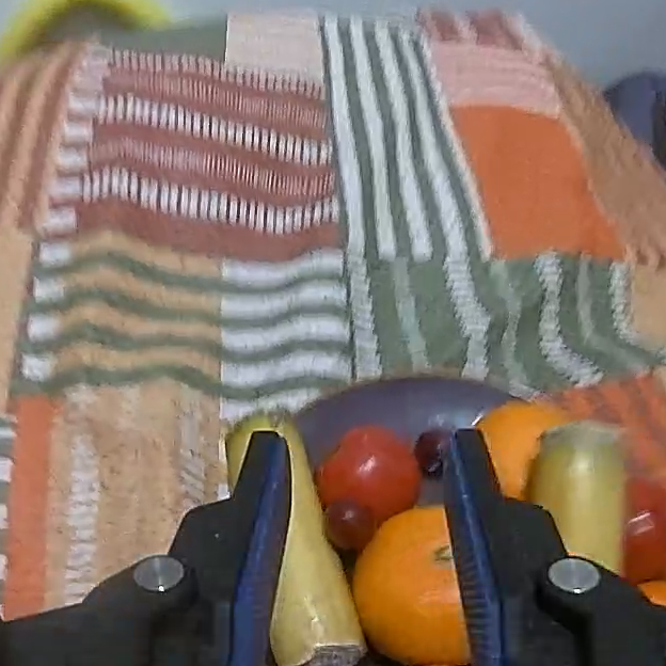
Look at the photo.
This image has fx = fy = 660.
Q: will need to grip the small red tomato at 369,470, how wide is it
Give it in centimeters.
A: approximately 4.1 centimeters
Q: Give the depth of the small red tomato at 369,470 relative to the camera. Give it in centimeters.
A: approximately 26.0 centimeters
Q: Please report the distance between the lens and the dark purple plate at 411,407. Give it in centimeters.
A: approximately 31.6 centimeters
